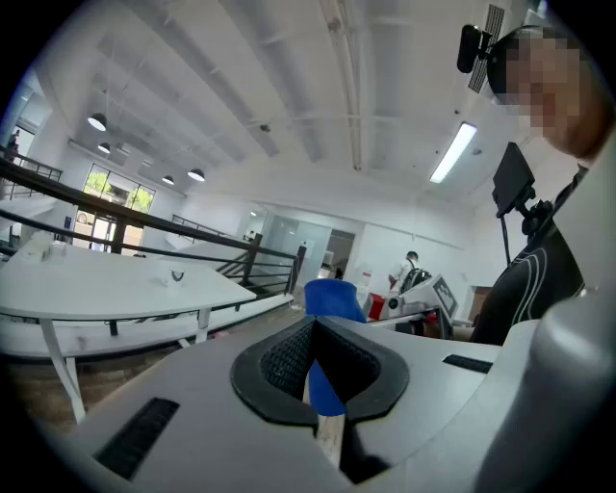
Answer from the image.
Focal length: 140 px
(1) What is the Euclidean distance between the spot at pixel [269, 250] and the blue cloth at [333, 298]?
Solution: about 217 centimeters
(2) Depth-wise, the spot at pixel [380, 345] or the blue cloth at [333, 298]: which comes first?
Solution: the spot at pixel [380, 345]
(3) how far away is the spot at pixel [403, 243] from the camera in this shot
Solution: about 281 centimeters
